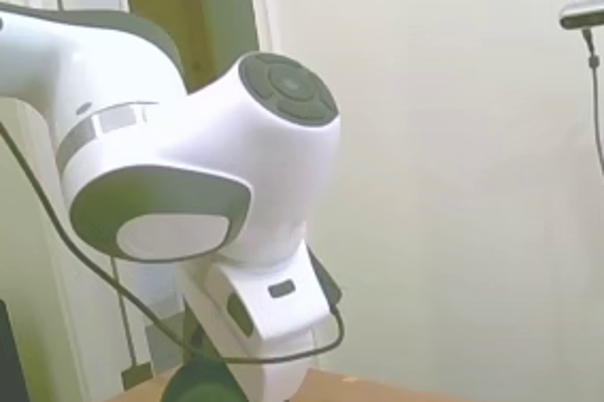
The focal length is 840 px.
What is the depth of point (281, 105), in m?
0.509
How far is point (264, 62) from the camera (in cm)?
52.9
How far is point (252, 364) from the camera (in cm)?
64.3
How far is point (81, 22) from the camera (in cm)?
55.3
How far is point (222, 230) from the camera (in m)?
0.534
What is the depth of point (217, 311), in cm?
66.4
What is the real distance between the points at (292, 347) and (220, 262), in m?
0.085
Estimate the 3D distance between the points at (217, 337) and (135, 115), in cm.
22.6
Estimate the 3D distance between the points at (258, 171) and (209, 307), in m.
0.184
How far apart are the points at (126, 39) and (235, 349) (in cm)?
24.8
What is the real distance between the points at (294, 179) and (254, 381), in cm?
18.5
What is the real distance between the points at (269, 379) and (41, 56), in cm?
27.3
